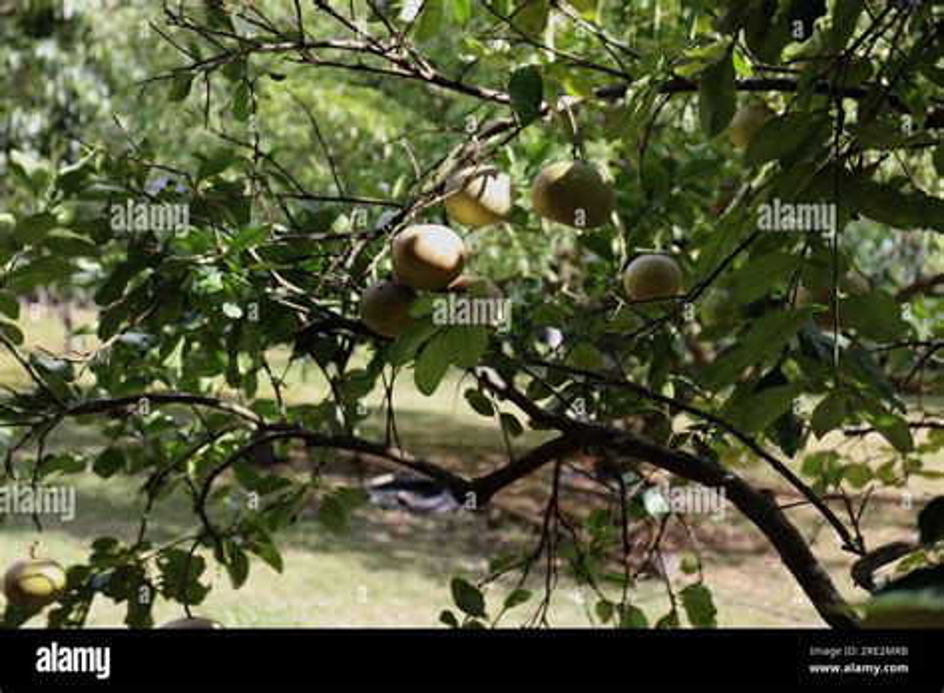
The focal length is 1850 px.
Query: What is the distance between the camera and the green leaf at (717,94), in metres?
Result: 2.06
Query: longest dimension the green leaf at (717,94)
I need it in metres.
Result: 0.09
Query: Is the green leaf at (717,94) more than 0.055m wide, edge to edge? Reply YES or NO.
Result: NO
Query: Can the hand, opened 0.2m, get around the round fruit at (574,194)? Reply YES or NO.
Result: YES
